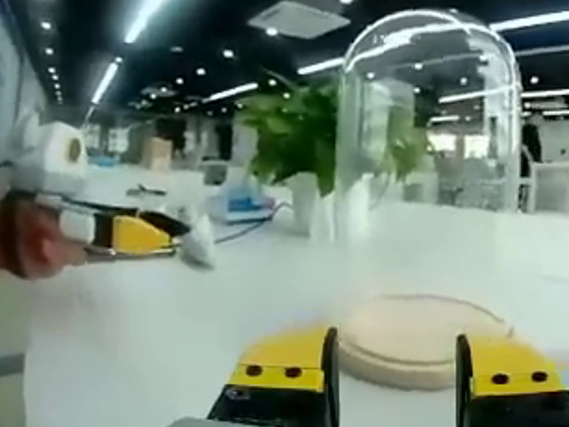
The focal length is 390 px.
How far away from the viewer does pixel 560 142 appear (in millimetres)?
4159

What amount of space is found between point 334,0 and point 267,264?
12.308 feet

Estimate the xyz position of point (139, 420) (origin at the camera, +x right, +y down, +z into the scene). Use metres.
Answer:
(-0.096, 0.126, 0.204)

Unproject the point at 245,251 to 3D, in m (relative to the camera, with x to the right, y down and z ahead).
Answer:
(-0.066, 0.064, 0.650)

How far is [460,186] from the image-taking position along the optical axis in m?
0.26

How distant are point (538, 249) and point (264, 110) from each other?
1.803 feet

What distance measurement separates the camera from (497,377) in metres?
0.08

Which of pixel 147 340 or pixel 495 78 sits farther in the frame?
pixel 147 340

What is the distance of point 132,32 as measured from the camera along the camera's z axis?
14.448 feet

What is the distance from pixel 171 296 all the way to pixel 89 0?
459.9cm

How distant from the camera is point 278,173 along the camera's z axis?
2.373 ft

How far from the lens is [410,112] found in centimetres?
26.4

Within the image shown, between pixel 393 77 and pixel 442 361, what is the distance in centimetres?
20.8

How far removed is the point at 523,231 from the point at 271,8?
371.1 cm

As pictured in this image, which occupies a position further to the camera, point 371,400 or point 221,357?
point 221,357

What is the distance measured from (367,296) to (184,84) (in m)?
5.50

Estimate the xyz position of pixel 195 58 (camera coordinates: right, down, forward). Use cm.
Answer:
(-139.9, -214.6, 531.8)

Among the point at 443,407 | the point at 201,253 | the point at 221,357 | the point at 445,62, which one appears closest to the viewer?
the point at 443,407

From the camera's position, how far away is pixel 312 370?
3.46 inches

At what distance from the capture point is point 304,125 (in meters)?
0.65

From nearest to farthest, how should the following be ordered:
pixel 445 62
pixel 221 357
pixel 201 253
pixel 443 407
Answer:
pixel 443 407 → pixel 445 62 → pixel 221 357 → pixel 201 253

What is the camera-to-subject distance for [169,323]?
1.153 ft
